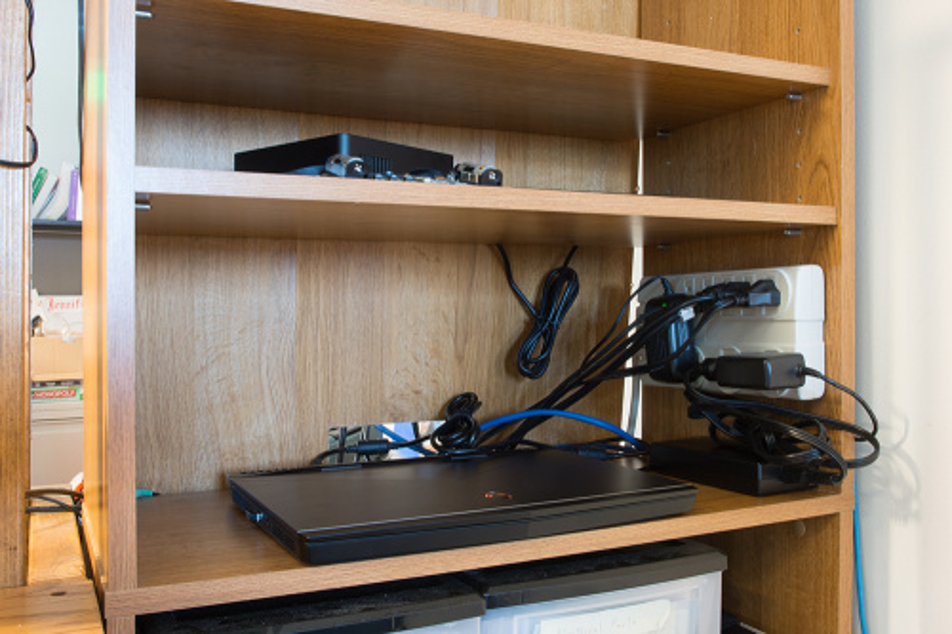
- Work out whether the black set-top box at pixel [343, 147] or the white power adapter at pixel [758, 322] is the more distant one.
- In terms of distance to the camera, between the black set-top box at pixel [343, 147] and the white power adapter at pixel [758, 322] the larger belongs to the white power adapter.
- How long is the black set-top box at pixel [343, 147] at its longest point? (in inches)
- The longest visible dimension of the black set-top box at pixel [343, 147] is 7.4 in.
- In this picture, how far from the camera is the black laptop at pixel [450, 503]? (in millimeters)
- The black laptop at pixel [450, 503] sits 1043 mm from the camera.
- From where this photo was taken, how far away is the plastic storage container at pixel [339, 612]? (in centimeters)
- Looking through the camera, the plastic storage container at pixel [339, 612] is about 97.5 cm away.
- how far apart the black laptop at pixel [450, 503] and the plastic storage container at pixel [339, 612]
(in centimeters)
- The black laptop at pixel [450, 503] and the plastic storage container at pixel [339, 612] are 12.9 cm apart.
